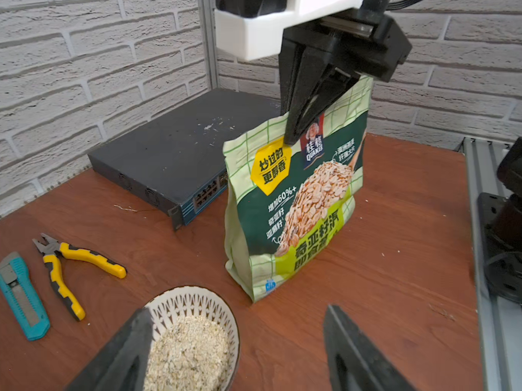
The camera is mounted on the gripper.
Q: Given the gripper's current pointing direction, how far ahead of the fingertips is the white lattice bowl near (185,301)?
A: 131 mm
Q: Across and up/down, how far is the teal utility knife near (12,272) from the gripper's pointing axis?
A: Left by 322 mm / down by 198 mm
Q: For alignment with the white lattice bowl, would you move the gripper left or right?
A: Left
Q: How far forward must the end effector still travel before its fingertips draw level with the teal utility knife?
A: 201 mm
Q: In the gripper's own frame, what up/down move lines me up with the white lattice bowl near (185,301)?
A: Down by 164 mm
